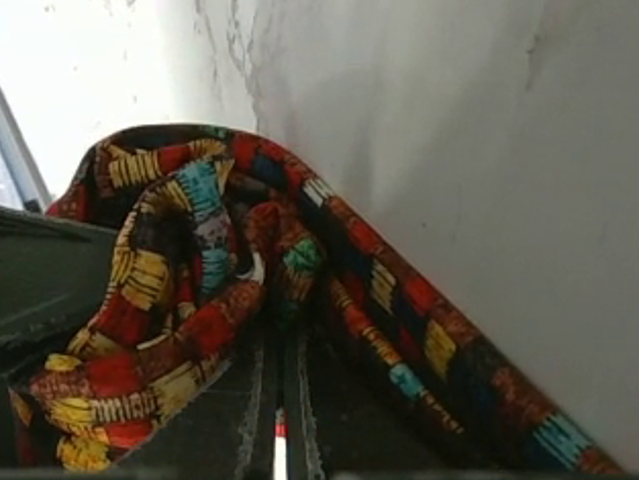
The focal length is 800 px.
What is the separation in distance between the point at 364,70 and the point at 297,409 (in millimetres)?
47

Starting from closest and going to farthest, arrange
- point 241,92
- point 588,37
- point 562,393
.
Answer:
point 588,37 → point 562,393 → point 241,92

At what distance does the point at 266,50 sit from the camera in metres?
0.137

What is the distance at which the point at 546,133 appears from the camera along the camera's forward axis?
82mm

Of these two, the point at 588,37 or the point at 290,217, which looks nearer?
the point at 588,37

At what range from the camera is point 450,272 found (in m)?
0.107

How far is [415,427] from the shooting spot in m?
0.109

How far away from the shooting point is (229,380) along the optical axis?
0.105 meters

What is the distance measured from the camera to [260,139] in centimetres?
13.9

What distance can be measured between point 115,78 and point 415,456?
192mm

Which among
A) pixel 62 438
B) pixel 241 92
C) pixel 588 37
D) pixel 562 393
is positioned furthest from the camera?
pixel 241 92

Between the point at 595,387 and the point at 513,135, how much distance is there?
0.029m

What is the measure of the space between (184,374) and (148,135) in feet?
0.158

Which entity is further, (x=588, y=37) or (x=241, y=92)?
(x=241, y=92)

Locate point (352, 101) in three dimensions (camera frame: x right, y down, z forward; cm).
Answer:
(0.5, -2.0, 11.6)

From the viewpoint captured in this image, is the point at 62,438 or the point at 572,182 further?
the point at 62,438

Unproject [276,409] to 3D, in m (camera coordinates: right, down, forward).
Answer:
(-0.005, 0.021, 0.099)

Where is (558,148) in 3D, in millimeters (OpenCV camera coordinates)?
(24, -9, 81)

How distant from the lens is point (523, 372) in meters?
0.099

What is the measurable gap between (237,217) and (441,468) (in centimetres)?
6.4

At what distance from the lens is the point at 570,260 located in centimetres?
8.5

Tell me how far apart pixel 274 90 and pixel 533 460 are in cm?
7.7

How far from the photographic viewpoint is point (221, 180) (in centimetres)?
13.3
